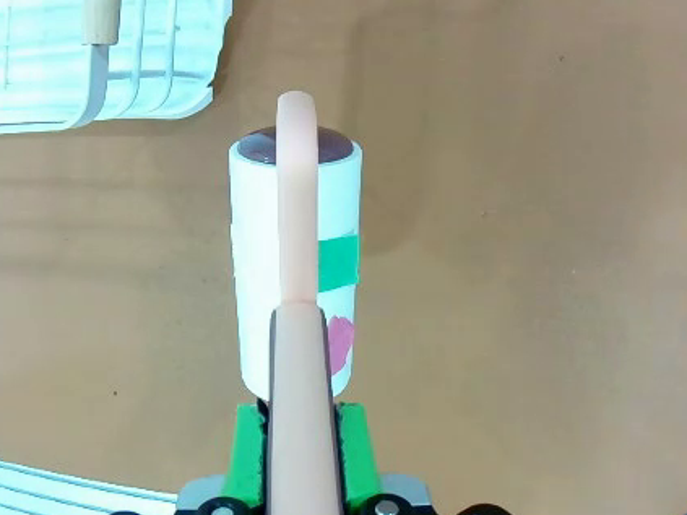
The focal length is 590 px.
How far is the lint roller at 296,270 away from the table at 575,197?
22.9 centimetres
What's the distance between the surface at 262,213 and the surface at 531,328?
23.9 centimetres
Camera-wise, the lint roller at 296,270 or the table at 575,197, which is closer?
The lint roller
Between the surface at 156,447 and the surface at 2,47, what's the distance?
30.0 centimetres
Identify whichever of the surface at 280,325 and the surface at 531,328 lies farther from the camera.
The surface at 531,328
